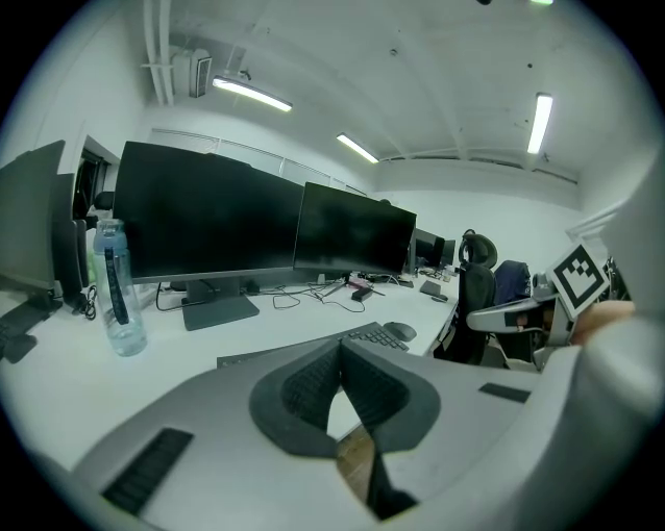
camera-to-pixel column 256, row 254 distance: 46.9 cm
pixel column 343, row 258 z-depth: 72.5 cm
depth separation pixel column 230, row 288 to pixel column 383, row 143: 272.8 cm
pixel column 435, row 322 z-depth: 55.0 cm
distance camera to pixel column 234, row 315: 39.7 cm
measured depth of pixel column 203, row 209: 31.7 cm
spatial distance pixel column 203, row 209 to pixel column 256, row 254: 20.2 cm
